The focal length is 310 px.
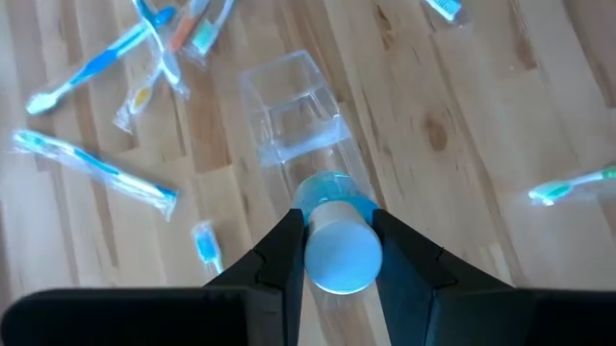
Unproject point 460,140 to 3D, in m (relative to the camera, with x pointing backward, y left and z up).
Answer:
(-0.293, -0.142, 0.033)

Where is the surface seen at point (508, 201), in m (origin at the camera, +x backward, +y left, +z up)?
(-0.282, -0.181, -0.023)

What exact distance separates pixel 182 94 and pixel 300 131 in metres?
0.131

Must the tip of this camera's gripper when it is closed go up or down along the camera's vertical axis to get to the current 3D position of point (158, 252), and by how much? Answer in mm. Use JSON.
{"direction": "down", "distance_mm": 56}

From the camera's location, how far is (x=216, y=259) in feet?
0.947

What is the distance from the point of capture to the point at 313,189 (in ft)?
0.415

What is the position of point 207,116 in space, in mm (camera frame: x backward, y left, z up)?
(-317, 105, 60)

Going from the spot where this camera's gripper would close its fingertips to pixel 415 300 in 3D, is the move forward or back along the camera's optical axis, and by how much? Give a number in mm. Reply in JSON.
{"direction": "back", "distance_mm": 41}

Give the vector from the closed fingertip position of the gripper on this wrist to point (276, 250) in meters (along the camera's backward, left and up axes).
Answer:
(0.035, 0.018, 0.001)

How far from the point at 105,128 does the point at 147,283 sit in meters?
0.166

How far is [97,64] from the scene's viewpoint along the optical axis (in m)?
0.322

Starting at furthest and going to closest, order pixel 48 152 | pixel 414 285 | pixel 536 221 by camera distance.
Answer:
pixel 48 152 > pixel 536 221 > pixel 414 285

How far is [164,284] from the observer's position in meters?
0.300

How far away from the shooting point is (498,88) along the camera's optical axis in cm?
29.6

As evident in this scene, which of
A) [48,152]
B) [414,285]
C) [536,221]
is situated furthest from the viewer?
[48,152]

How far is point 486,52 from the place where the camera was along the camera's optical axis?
0.301 m

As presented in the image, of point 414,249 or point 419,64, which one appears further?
point 419,64

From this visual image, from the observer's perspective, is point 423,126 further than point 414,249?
Yes

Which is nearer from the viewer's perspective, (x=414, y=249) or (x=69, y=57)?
(x=414, y=249)

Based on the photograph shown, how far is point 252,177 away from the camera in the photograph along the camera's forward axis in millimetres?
306

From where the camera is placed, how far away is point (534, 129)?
0.288 metres

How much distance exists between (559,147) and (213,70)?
1.126ft

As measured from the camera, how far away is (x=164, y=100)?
32.3cm

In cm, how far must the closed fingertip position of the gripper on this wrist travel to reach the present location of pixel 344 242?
2.3

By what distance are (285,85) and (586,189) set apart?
0.294 metres

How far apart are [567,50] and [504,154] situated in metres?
0.119

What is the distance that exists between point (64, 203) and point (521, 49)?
483 mm
